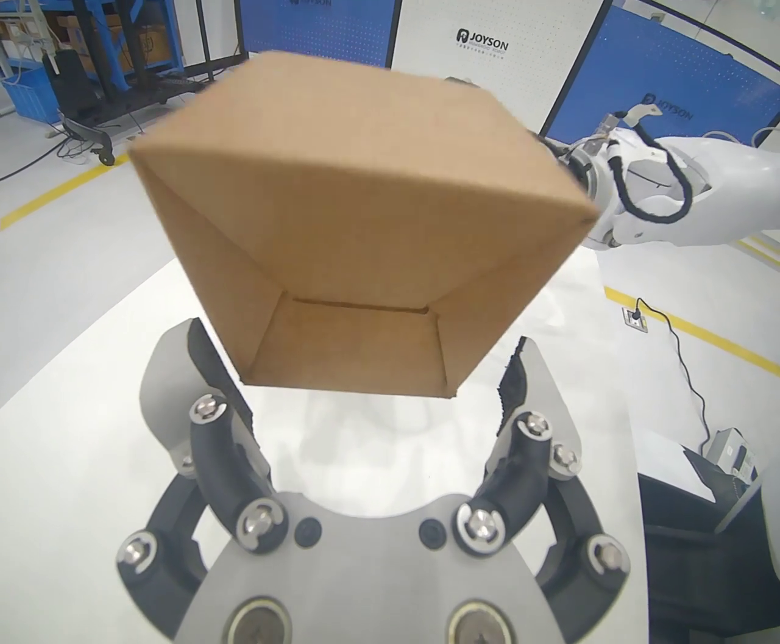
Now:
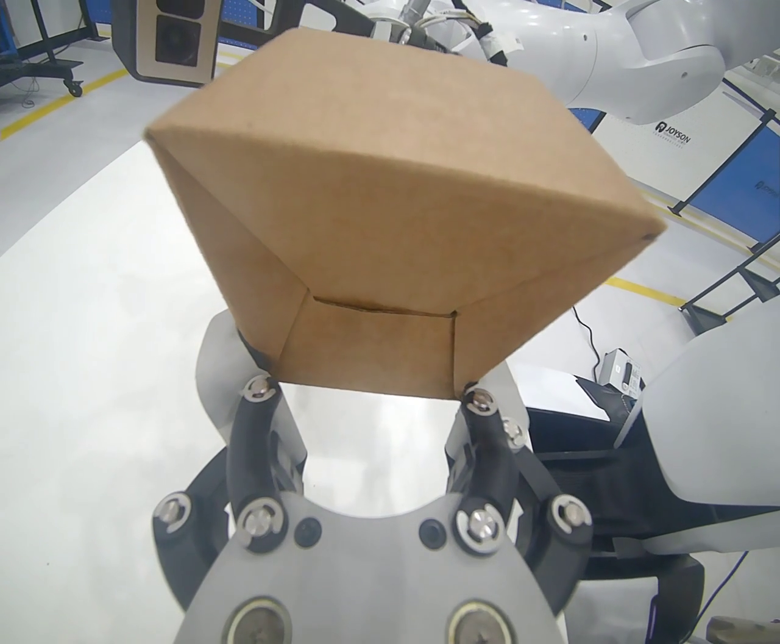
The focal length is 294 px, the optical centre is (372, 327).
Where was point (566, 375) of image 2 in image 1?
[673, 443]
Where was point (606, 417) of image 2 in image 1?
[711, 497]
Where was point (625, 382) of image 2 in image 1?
[736, 467]
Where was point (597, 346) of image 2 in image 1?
[709, 420]
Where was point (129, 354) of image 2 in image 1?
hidden
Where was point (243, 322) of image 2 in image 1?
moved
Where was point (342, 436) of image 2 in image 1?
[454, 440]
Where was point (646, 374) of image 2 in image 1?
[761, 462]
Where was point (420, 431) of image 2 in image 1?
hidden
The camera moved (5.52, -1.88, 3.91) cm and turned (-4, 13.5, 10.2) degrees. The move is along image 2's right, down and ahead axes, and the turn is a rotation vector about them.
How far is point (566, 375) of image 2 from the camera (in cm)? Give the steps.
Match in image 1: (673, 443)
Lens distortion: too large to triangulate
Depth by eye: about 73.7 cm
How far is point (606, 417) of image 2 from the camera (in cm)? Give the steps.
Match in image 1: (711, 497)
Lens distortion: too large to triangulate
Depth by eye: about 65.4 cm
